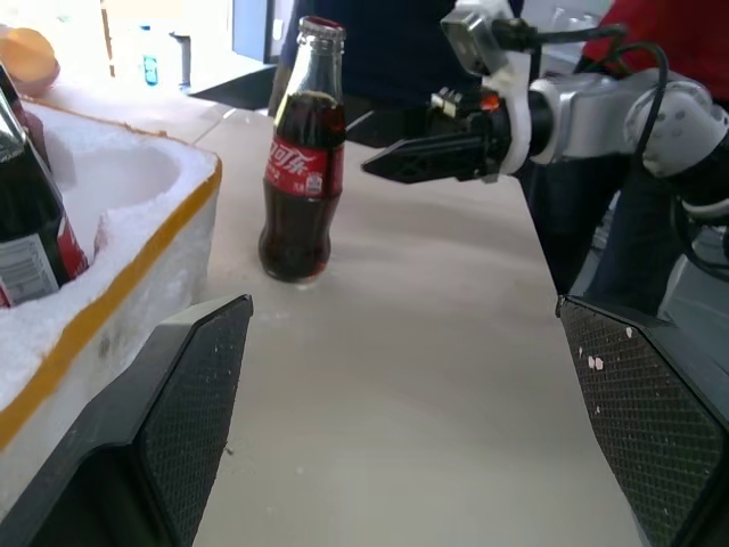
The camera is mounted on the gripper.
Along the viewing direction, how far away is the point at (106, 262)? I'd say 7.3 in.
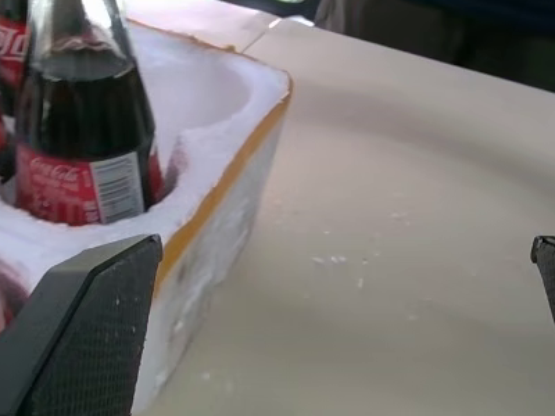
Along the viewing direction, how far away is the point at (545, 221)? I'd say 15.6 in.
